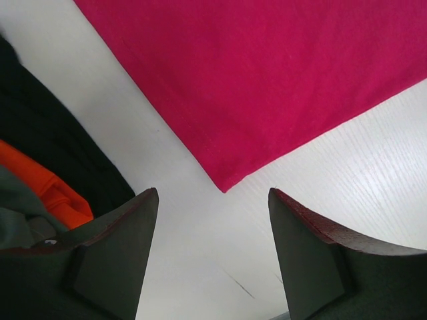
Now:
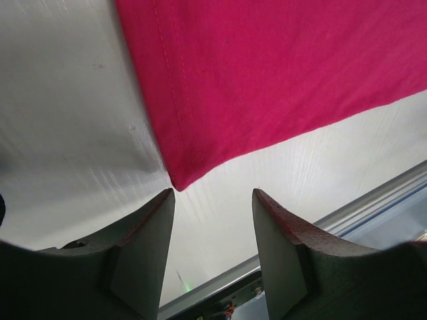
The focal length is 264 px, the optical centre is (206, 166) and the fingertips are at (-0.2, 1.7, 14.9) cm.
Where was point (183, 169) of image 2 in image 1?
[221, 177]
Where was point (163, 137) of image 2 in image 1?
[199, 158]
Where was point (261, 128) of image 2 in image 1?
[274, 137]
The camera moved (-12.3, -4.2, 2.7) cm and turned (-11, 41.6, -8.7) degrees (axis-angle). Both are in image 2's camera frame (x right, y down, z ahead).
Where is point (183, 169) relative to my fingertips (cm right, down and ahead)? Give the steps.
Match in image 1: (221, 177)
Lens distortion: small
Without the rotation = (221, 177) rotated by (11, -41.6, 8.7) degrees = (-2, 104)
Shift in x = -2 - 183 = -185 px
Pixels from centre = -2 - 206 = -208 px
Depth = (focal length * move right - pixels from centre * move ahead) / shift = (264 * (-12.3) - (-208) * 2.7) / (-185) = (-3247.2 - (-561.6)) / (-185) = -2685.6 / (-185) = 14.5 cm
Right of the camera = (x - centre x) * depth / focal length = (183 - 206) * 14.5 / 264 = -1.3 cm
Down from the camera = (y - centre y) * depth / focal length = (169 - 166) * 14.5 / 264 = 0.2 cm
Offset = (right, down, depth) - fingertips = (-1.3, 0.2, 14.5) - (-0.2, 1.7, 14.9) = (-1.1, -1.5, -0.4) cm
If I closed now, would that point be between the fingertips? maybe
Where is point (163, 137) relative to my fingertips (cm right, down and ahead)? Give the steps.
Match in image 1: (199, 158)
Lens distortion: small
Without the rotation = (199, 158) rotated by (11, -41.6, 8.7) degrees = (-38, 70)
Shift in x = -38 - 163 = -201 px
Pixels from centre = -38 - 206 = -244 px
Depth = (focal length * move right - pixels from centre * move ahead) / shift = (264 * (-12.3) - (-244) * 2.7) / (-201) = (-3247.2 - (-658.8)) / (-201) = -2588.4 / (-201) = 12.9 cm
Right of the camera = (x - centre x) * depth / focal length = (163 - 206) * 12.9 / 264 = -2.1 cm
Down from the camera = (y - centre y) * depth / focal length = (137 - 166) * 12.9 / 264 = -1.4 cm
Offset = (right, down, depth) - fingertips = (-2.1, -1.4, 12.9) - (-0.2, 1.7, 14.9) = (-1.9, -3.1, -2.0) cm
If I closed now, would that point be between the fingertips? no
